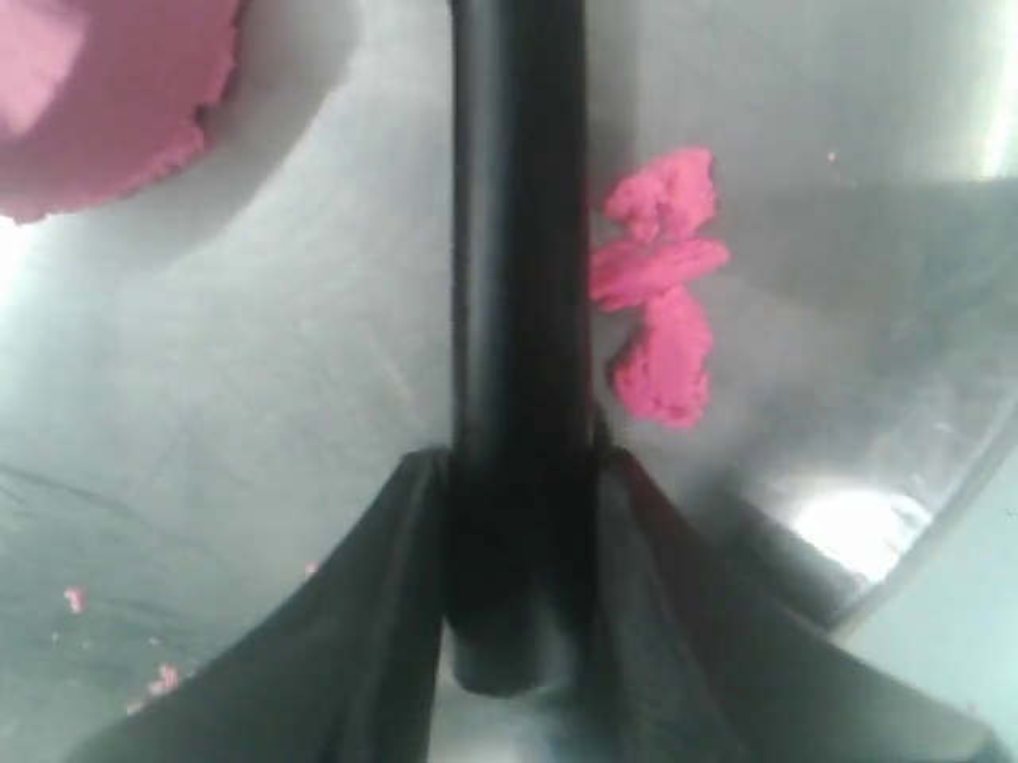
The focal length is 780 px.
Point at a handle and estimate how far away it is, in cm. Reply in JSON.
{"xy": [520, 520], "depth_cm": 10.3}
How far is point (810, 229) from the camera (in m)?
0.120
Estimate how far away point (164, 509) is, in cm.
12.2
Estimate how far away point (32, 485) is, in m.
0.121
